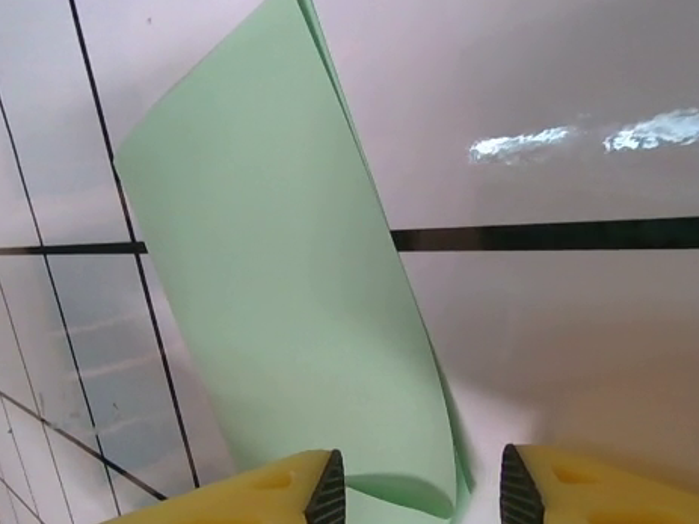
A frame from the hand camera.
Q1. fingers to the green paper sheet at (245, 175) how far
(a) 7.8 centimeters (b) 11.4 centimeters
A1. a

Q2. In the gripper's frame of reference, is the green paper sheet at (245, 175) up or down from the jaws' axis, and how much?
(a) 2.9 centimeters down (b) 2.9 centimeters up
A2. b

